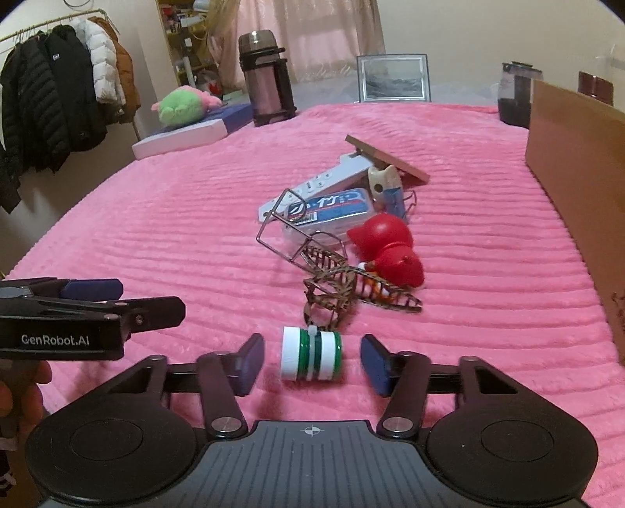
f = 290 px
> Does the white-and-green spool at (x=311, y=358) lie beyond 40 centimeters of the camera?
No
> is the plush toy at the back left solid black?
No, it's green and pink.
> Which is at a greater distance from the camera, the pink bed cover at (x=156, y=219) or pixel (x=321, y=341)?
The pink bed cover at (x=156, y=219)
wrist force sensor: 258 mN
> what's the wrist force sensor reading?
The wrist force sensor reads 258 mN.
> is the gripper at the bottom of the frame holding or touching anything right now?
No, its jaws are open and don't appear to be gripping anything.
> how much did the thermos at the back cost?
Can't tell, a photo doesn't show what it cost.
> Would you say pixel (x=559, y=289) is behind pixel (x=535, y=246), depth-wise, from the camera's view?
No
